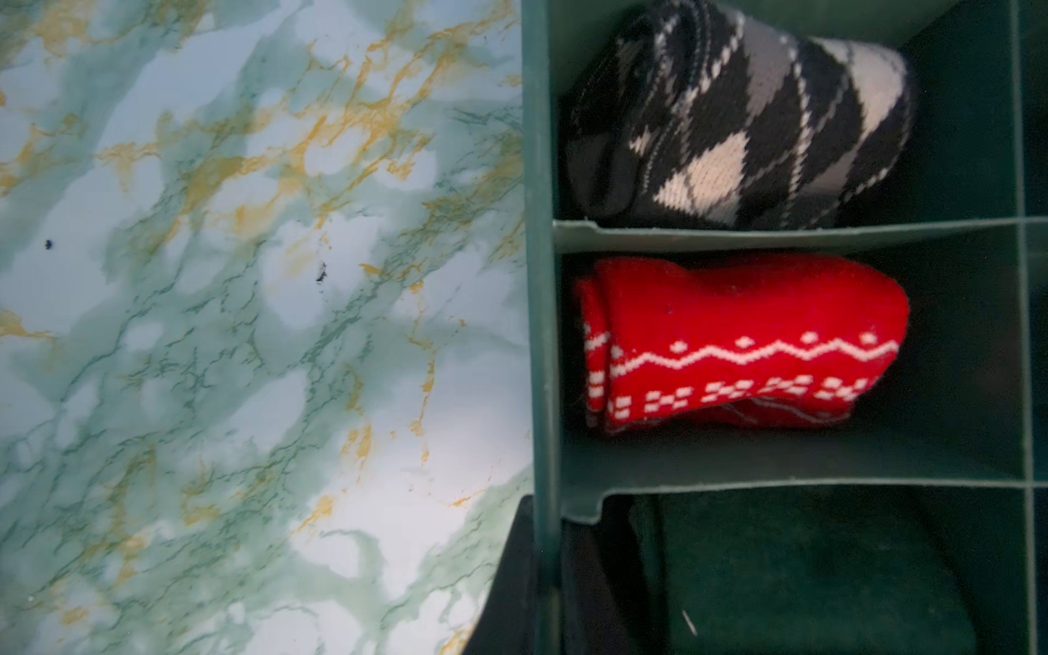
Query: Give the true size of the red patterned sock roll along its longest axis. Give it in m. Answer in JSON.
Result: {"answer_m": 0.087}
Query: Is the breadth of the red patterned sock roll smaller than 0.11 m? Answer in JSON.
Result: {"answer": true}
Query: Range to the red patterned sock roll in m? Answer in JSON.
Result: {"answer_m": 0.097}
